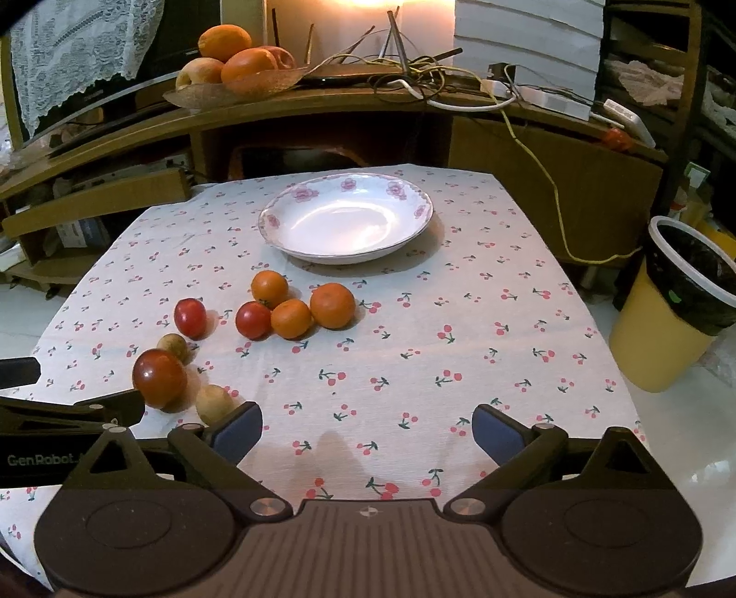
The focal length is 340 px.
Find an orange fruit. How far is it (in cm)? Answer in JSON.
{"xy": [330, 304], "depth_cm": 25.5}
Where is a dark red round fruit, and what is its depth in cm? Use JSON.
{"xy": [254, 316], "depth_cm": 25.3}
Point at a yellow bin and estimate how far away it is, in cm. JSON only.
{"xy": [652, 345], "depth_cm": 46.8}
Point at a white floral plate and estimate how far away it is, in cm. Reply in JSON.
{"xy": [351, 216], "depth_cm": 37.8}
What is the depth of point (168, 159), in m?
0.458
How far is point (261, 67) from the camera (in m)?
0.360
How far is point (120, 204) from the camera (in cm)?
46.1
